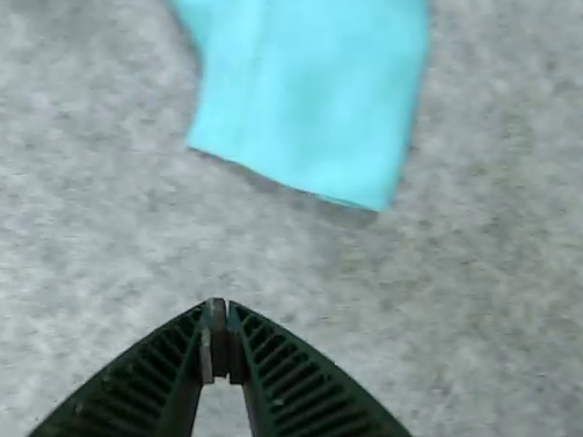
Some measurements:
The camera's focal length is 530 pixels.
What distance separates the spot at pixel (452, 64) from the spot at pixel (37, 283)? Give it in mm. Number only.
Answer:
159
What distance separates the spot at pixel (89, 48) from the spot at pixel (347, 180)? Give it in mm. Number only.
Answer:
92
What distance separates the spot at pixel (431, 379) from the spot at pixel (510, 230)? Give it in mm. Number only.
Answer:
63
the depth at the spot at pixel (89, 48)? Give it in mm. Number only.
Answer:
162
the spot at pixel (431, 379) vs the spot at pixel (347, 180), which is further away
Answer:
spot at pixel (431, 379)
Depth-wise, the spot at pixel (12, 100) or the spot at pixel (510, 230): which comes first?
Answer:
spot at pixel (12, 100)
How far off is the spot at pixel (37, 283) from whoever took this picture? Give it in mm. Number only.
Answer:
172
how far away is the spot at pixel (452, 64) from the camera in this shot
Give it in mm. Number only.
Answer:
185
